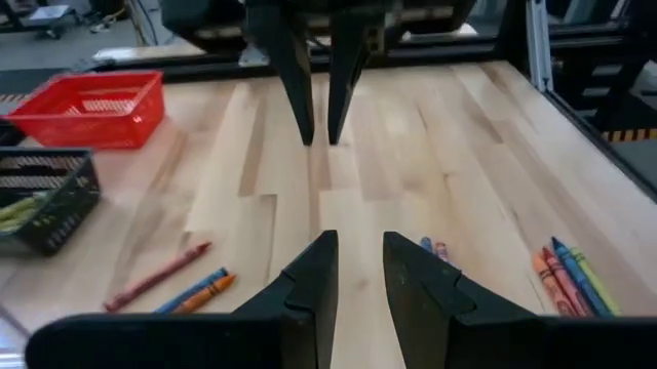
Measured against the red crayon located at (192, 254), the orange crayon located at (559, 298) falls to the right in the image.
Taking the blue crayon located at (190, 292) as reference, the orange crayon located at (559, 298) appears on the right side in the photo.
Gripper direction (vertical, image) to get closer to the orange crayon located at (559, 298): down.
